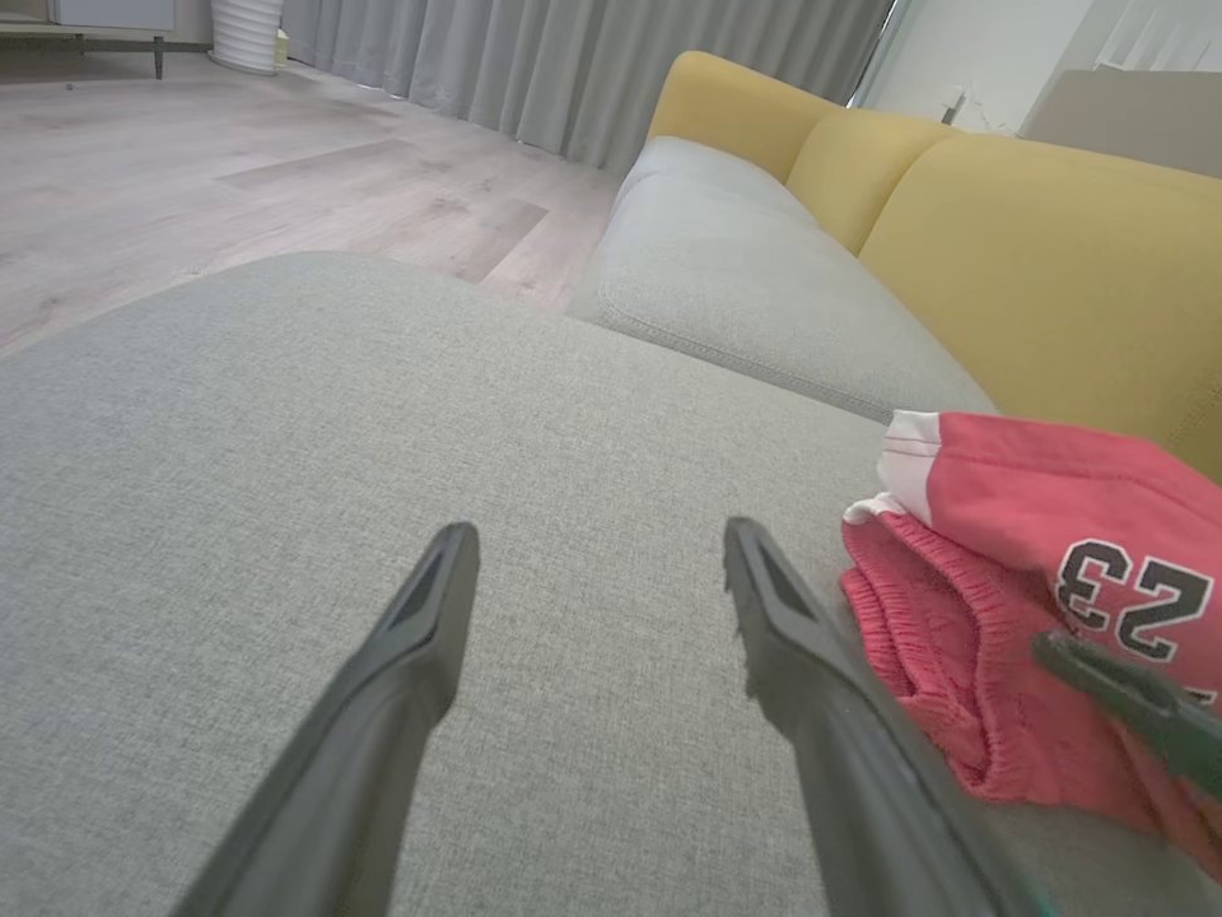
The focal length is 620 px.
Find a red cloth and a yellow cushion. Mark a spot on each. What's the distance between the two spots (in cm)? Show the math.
Red cloth: at (1040, 526), depth ≈ 20.7 cm
Yellow cushion: at (1171, 307), depth ≈ 63.8 cm
Gap across the image ≈ 50.6 cm
Depth gap = 63.8 - 20.7 = 43.1 cm
Total distance = √(gap across the image² + depth gap²) = √(50.6² + 43.1²) = 66.5 cm
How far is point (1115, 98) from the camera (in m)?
1.284
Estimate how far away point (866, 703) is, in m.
0.071
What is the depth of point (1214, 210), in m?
0.647
